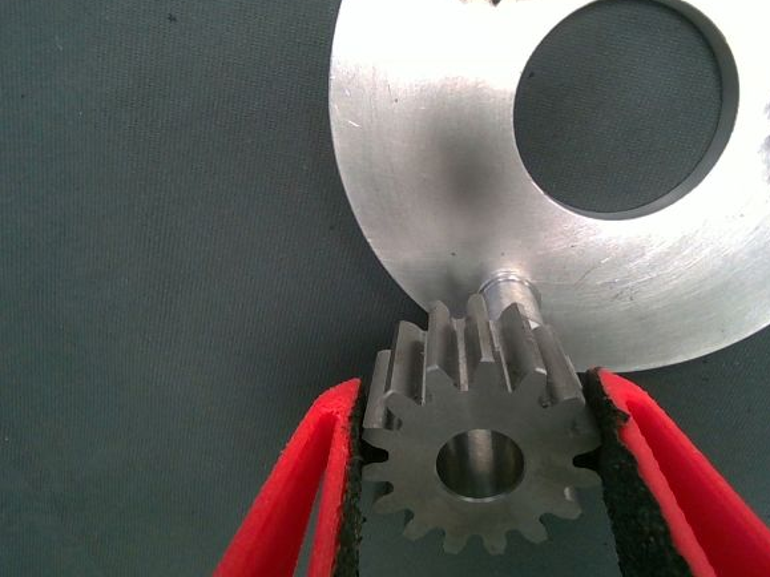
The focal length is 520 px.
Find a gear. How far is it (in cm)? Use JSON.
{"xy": [476, 414], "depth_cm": 8.3}
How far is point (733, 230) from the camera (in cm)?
12.6
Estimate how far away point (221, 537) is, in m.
0.181
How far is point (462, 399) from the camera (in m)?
0.082
